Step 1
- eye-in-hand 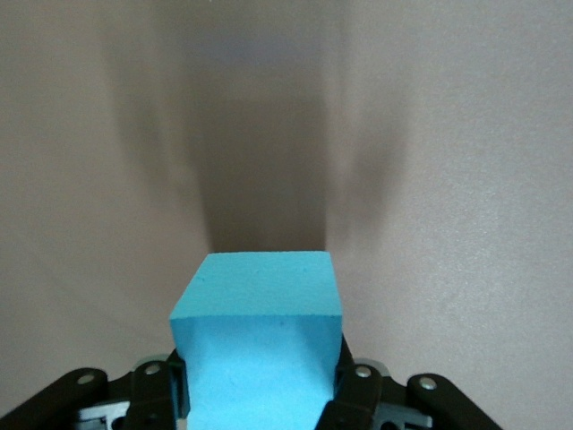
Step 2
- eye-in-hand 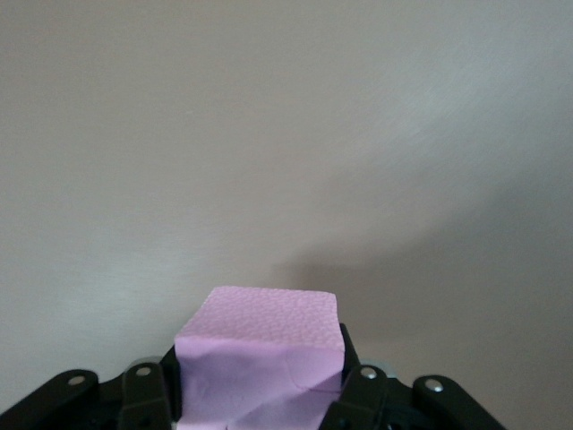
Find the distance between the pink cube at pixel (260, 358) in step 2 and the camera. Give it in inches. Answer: Roughly 4.6 inches.
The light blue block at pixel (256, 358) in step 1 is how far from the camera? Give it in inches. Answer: Roughly 4.6 inches.
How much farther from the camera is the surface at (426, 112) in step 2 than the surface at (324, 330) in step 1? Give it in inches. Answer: 5.0 inches.
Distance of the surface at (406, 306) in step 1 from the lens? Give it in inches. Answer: Roughly 7.2 inches.
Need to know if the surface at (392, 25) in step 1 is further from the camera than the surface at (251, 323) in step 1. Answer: Yes.
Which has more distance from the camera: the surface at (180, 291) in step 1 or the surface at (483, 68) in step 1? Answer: The surface at (180, 291) in step 1.
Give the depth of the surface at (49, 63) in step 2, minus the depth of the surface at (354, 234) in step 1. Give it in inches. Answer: 3.0 inches.
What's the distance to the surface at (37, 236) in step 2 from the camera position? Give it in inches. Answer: Roughly 9.9 inches.
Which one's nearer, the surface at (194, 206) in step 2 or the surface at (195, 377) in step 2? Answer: The surface at (195, 377) in step 2.
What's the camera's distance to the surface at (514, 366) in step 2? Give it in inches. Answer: Roughly 9.3 inches.
